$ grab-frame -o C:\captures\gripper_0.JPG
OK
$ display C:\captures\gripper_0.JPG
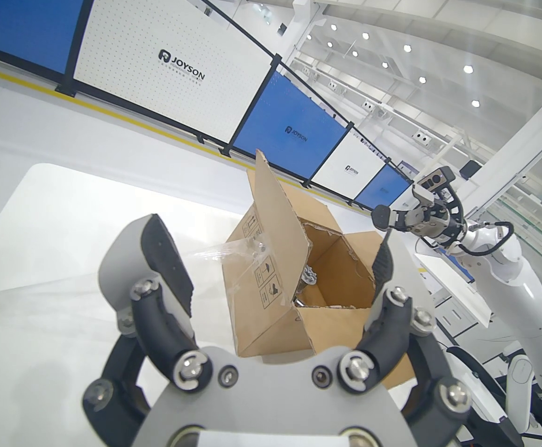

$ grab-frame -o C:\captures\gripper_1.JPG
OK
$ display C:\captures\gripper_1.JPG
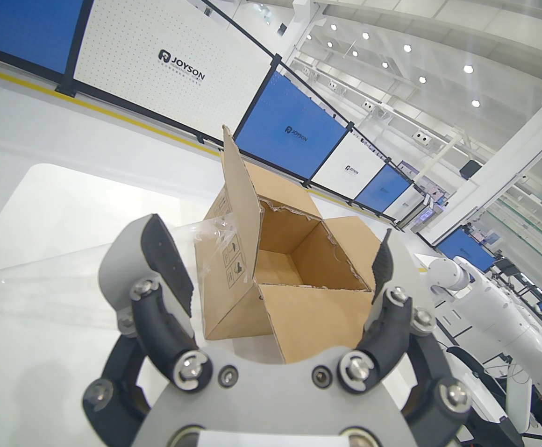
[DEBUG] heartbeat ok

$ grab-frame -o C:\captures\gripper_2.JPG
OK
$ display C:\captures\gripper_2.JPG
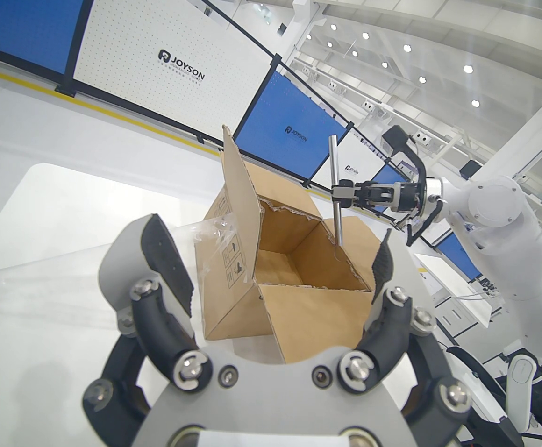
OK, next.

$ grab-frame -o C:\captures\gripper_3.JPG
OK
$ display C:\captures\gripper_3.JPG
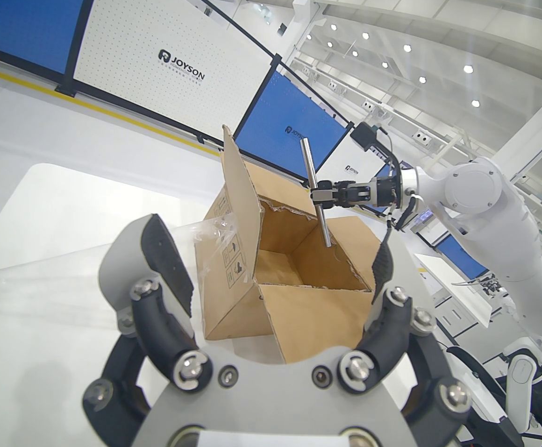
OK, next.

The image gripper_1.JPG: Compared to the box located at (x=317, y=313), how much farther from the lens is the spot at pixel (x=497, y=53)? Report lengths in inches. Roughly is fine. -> 145
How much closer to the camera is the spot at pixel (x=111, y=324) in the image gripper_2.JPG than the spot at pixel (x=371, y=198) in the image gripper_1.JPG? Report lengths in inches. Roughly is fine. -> 151
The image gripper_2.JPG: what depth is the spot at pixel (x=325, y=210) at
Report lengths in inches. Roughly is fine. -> 126
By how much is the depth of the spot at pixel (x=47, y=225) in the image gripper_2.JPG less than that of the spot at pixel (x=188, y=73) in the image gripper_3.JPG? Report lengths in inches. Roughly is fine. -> 61
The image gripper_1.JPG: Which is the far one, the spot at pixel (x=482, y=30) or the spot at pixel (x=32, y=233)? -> spot at pixel (x=482, y=30)
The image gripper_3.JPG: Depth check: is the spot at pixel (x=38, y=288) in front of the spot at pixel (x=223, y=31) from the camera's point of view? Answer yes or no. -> Yes.
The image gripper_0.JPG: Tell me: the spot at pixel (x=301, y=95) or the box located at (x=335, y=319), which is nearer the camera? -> box located at (x=335, y=319)
